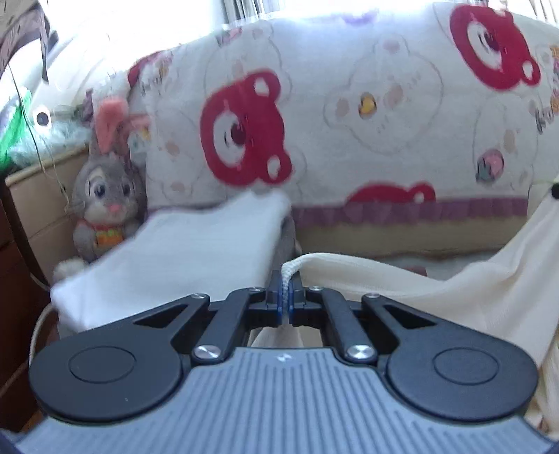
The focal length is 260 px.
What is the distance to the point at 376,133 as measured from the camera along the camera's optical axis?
43.8cm

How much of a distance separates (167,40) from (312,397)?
1.635 m

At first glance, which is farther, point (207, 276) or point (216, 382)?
point (207, 276)

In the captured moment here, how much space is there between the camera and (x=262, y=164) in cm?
51.7

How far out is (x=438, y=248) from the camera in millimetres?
488

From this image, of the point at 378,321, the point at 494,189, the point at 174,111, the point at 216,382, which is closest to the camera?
the point at 216,382

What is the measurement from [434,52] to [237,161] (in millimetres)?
465

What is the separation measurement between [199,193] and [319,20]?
0.466m

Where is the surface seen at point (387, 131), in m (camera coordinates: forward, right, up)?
(0.430, 0.192, 0.162)

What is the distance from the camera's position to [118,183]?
54.2 centimetres

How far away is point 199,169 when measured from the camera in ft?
1.866

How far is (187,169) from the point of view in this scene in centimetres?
57.1

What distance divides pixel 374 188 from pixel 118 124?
23.76 inches

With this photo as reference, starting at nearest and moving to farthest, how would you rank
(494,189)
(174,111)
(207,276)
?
(207,276) < (494,189) < (174,111)

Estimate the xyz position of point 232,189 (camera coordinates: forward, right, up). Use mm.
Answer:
(558, -110, 66)

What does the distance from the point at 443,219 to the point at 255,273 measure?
419 mm

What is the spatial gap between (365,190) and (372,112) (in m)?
0.149

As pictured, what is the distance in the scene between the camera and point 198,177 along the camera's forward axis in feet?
1.884

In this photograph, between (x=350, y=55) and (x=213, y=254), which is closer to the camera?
(x=213, y=254)

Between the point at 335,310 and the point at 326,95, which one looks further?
the point at 326,95

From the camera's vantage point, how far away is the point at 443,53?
346 mm

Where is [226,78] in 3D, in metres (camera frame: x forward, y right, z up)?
(0.488, -0.119, 0.301)

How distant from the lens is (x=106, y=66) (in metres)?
0.815
